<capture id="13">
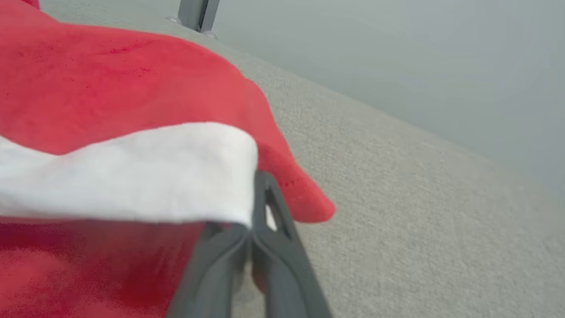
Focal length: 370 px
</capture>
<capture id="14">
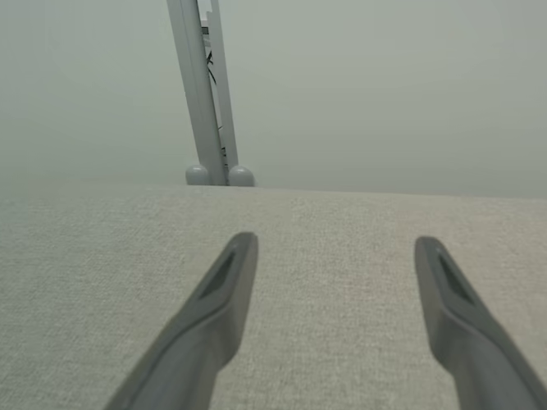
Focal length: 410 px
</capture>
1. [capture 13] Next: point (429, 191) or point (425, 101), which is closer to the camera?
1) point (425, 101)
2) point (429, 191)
2) point (429, 191)
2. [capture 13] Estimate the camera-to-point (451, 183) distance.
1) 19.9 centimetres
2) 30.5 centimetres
2) 30.5 centimetres
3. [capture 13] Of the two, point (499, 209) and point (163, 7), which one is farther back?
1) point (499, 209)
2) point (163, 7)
2) point (163, 7)
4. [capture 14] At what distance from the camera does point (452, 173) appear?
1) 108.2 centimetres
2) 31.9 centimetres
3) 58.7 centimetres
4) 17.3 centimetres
3) 58.7 centimetres
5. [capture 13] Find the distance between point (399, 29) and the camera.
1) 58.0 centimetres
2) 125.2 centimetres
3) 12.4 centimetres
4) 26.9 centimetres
1) 58.0 centimetres
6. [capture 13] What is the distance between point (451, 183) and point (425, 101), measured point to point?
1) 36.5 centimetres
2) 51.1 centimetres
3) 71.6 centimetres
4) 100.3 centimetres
1) 36.5 centimetres
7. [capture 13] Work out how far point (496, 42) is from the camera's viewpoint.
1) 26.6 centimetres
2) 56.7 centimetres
2) 56.7 centimetres
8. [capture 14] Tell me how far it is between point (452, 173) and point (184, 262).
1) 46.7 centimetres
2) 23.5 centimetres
1) 46.7 centimetres
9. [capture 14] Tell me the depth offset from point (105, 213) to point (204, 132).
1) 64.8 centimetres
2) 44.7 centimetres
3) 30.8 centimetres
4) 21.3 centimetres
3) 30.8 centimetres
